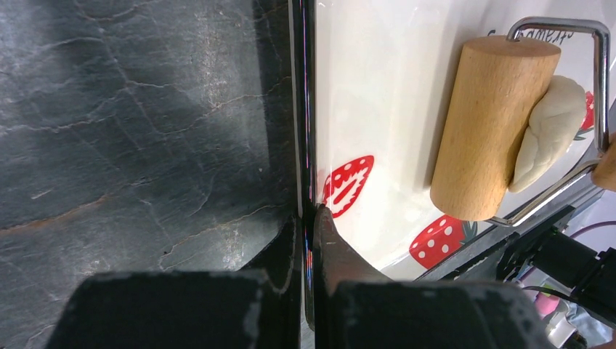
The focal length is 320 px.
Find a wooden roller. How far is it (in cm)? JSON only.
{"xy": [505, 68], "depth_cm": 13.8}
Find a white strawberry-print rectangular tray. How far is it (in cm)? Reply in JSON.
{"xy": [390, 41], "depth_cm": 12.9}
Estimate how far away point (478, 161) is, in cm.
16.3
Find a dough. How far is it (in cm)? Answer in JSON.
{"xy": [558, 112], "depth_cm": 14.4}
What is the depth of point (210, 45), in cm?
9.5
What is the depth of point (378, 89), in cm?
13.9
